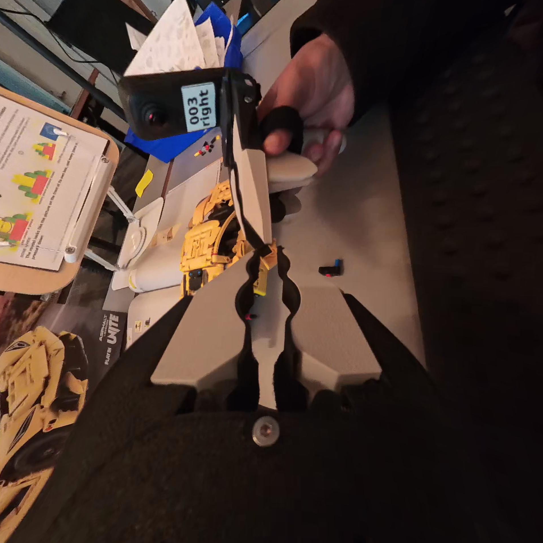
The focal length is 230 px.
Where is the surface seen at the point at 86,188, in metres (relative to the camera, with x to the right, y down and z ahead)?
(-0.344, -0.154, 0.425)

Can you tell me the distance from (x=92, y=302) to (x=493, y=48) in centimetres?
318.9

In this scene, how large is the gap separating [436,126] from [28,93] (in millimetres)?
5124

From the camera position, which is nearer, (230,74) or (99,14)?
(230,74)

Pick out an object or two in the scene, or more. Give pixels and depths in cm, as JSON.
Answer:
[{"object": "black-blue pin", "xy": [331, 269], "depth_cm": 23.5}]

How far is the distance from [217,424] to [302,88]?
21.6cm

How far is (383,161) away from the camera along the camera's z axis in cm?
24.8

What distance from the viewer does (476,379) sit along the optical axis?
142 mm

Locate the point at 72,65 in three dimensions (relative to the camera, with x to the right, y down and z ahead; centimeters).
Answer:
(-307.8, -318.8, 354.0)

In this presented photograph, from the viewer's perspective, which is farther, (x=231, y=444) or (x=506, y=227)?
(x=506, y=227)

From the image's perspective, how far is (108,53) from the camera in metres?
1.020

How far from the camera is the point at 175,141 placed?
55.7cm

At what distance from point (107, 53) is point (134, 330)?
4.329 ft

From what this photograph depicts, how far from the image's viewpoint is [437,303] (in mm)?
166

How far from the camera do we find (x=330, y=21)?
18.7 cm

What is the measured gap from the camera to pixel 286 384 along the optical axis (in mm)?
233

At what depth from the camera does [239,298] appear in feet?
0.310

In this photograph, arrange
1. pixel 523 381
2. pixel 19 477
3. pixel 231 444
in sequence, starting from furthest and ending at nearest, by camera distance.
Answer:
pixel 19 477
pixel 523 381
pixel 231 444
